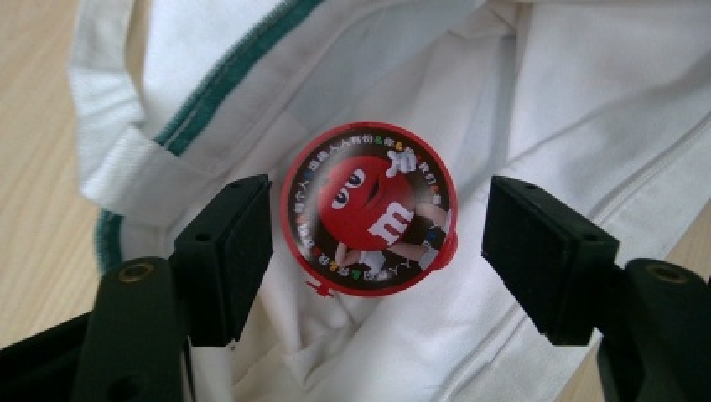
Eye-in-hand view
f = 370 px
Q: Imagine wiping the image blank with a sideways stroke beginning at the left border. Does the white bag at pixel (552,92) vanish ahead of the centre point?
A: No
Q: To centre the white bag at pixel (552,92) in the next shot, should the wrist yaw right or left?
A: Right
